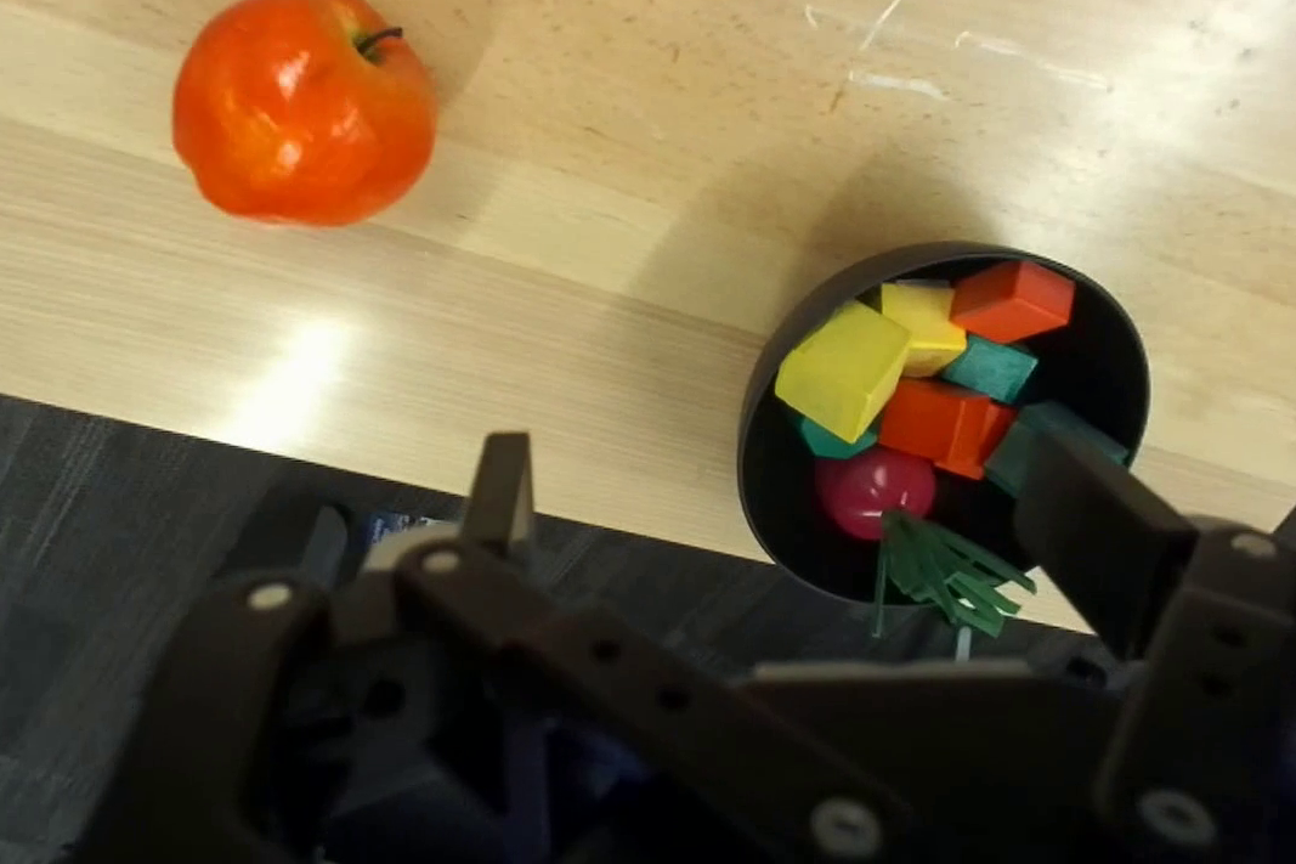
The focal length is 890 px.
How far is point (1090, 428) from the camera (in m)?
0.382
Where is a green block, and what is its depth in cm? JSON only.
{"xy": [992, 370], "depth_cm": 39.1}
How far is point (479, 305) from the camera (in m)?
0.388
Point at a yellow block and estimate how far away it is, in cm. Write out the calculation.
Pixel: (841, 370)
Endpoints: (810, 419), (879, 313)
Size in pixels = sqrt((879 - 810)^2 + (419 - 313)^2) = 126 px
Real size ≈ 5.1 cm
Depth = focal length * real size / size in pixels = 890 * 5.1 / 126 = 36.0 cm
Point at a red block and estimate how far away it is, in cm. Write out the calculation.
Pixel: (1013, 297)
Endpoints: (954, 302), (1071, 302)
Size in pixels = 1071 - 954 = 117 px
Real size ≈ 4.5 cm
Depth = focal length * real size / size in pixels = 890 * 4.5 / 117 = 34.2 cm
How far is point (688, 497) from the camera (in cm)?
43.7
